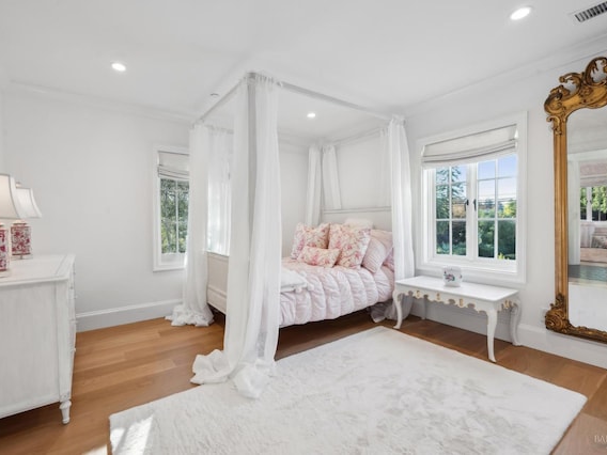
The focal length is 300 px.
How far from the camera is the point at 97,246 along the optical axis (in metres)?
3.28

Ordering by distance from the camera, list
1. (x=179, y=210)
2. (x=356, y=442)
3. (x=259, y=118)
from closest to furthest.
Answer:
(x=356, y=442), (x=259, y=118), (x=179, y=210)

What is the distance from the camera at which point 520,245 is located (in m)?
2.96

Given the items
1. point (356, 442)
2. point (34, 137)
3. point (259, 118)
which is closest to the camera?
point (356, 442)

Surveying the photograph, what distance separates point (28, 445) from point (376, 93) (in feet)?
12.7

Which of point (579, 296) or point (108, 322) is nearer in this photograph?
point (579, 296)

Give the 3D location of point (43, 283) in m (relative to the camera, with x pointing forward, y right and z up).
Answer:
(1.64, -1.46, -0.31)

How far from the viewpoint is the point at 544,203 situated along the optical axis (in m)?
2.81

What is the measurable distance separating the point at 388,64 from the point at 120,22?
2100 mm

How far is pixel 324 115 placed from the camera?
3.90 metres

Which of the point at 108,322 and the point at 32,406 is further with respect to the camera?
the point at 108,322

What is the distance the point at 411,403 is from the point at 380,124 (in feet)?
10.6

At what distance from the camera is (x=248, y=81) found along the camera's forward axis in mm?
2365

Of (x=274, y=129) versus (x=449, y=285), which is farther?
(x=449, y=285)

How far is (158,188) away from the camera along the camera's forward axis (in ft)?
11.9

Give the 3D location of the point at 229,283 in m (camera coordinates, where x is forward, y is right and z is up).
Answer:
(2.46, -0.61, -0.46)

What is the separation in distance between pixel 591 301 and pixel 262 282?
8.68 feet

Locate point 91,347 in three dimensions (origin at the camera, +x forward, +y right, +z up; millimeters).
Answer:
(2763, -1993, -1128)

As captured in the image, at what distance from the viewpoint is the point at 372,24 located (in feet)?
7.01

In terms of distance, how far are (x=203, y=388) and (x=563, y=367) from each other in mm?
2766

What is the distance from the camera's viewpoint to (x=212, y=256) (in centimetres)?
341

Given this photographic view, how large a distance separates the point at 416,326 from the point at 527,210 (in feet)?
5.24

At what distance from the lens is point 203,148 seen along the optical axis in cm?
351
